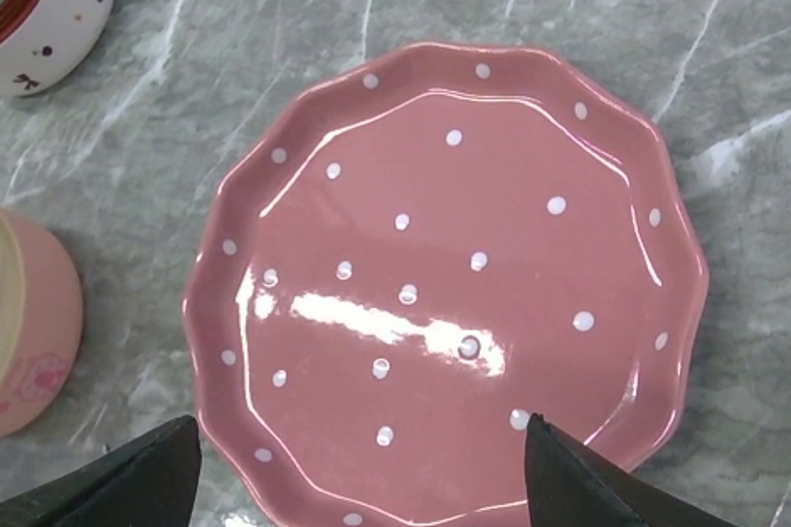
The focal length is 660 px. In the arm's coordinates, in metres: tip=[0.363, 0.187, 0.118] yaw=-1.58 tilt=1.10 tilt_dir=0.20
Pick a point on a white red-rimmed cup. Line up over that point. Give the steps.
White red-rimmed cup: at (7, 22)
Where the gripper would land: (470, 452)
Offset right in the picture ≈ -0.207 m
Offset up in the picture ≈ 0.201 m
Picture right, in the arm's axes = (cos(yaw), sin(yaw)) = (cos(-1.58), sin(-1.58)) = (-0.009, -1.000)
Picture up, in the arm's axes = (-sin(yaw), cos(yaw)) = (1.000, -0.009)
Move = offset right × picture right + offset up × picture up = -0.207 × (-0.009, -1.000) + 0.201 × (1.000, -0.009) = (0.203, 0.205) m
Goal = tip + move = (0.363, 0.187) + (0.203, 0.205) = (0.566, 0.392) m
Length of the move = √(0.203² + 0.205²) = 0.289 m
Already lined up (within 0.02 m)? 0.289 ≥ 0.02, so no
